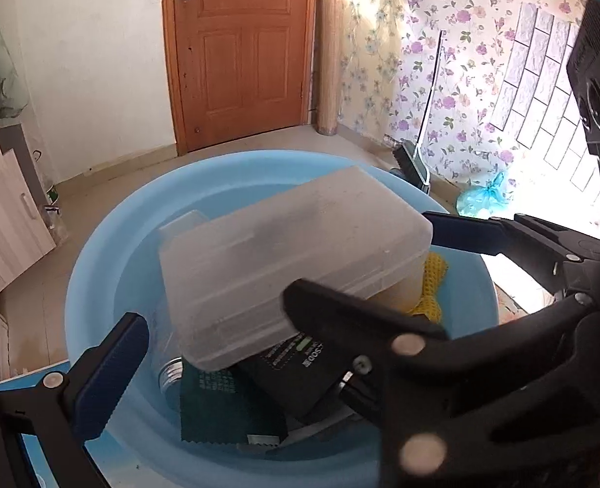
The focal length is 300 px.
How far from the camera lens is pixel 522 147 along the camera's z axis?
0.959m

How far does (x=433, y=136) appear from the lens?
1318mm

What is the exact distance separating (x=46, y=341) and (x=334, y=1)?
81.44 inches

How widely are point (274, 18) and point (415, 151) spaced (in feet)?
3.417

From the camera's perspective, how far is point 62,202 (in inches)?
45.77

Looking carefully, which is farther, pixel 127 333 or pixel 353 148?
pixel 353 148

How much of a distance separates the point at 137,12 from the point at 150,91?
16.57 inches

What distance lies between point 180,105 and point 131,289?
1.461 meters

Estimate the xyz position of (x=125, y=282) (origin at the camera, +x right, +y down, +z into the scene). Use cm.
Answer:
(-11.7, 2.8, 17.7)

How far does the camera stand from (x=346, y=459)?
99 millimetres

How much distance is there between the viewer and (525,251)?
102 mm

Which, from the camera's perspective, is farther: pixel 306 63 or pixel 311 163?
pixel 306 63

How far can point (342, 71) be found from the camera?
158.4cm

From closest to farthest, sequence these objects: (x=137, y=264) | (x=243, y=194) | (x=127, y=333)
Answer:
(x=127, y=333) → (x=137, y=264) → (x=243, y=194)

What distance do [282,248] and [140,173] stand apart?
5.079ft

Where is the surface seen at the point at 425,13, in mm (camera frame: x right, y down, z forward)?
(614, -1047, 1006)

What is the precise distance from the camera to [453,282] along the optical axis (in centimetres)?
17.4

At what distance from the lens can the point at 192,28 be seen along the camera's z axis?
110.5cm

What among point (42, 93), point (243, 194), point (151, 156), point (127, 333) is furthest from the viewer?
point (151, 156)

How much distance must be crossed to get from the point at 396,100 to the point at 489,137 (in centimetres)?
54.4

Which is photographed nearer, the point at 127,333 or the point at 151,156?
the point at 127,333

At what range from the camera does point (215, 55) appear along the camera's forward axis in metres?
1.271

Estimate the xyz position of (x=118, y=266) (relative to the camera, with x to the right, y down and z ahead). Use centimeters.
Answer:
(-12.1, 1.6, 17.5)
